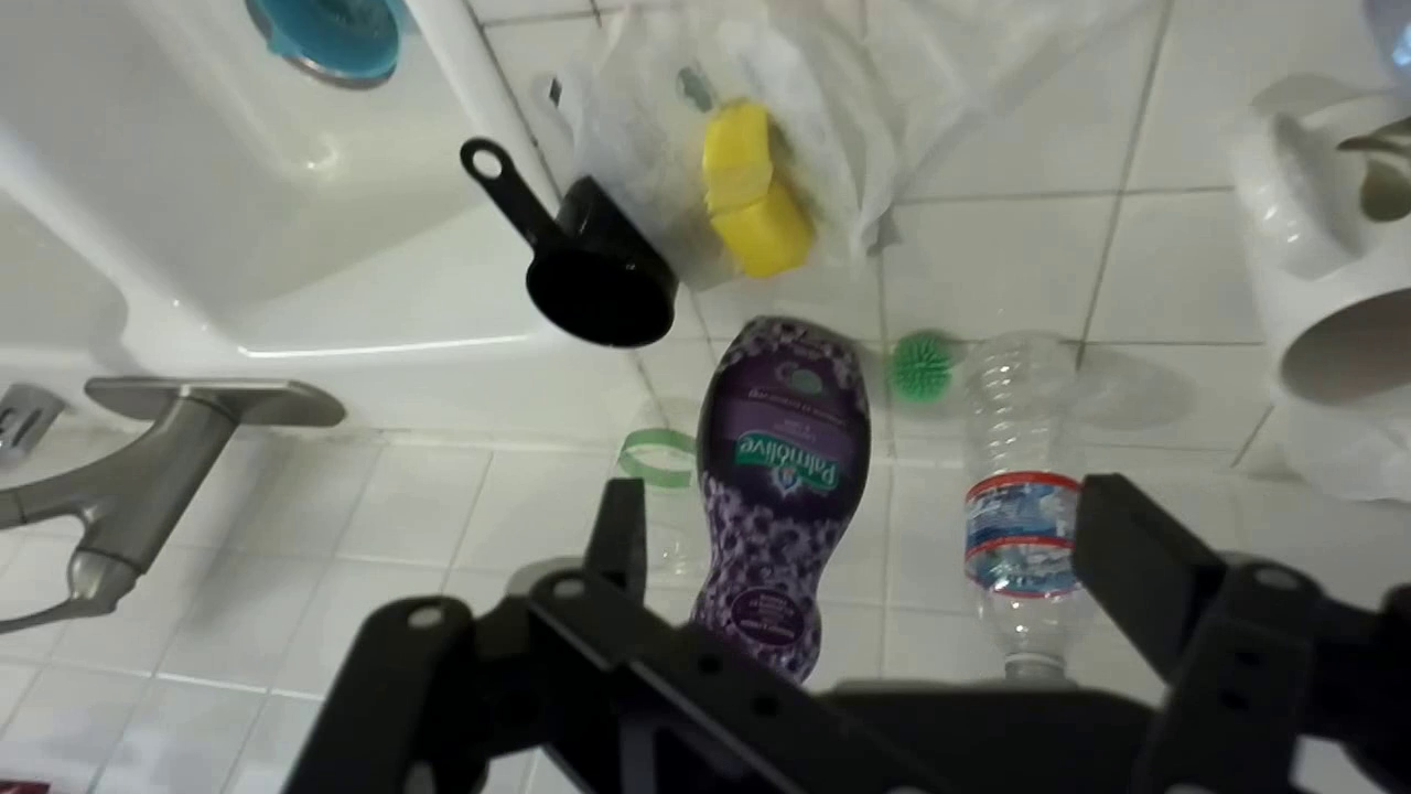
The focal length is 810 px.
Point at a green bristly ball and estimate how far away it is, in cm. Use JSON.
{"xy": [921, 365], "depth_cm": 46.3}
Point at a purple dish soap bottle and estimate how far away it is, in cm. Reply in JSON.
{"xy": [786, 441], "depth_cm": 44.2}
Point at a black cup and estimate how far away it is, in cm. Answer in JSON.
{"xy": [600, 297], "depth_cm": 41.8}
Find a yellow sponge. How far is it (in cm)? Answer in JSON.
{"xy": [762, 193], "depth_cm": 36.7}
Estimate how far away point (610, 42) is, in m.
0.347
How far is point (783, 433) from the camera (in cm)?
44.4
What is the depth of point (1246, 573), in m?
0.117
